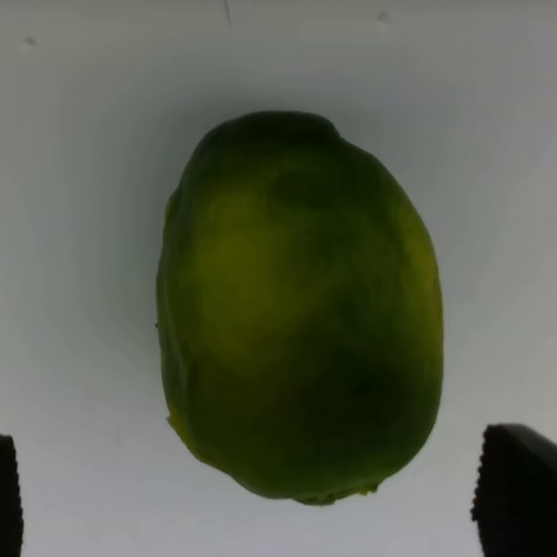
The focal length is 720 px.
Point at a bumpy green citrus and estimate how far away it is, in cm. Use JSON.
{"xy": [302, 309], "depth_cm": 11.8}
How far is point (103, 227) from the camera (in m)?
0.171
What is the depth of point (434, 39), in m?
0.177
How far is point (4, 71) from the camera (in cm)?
16.5
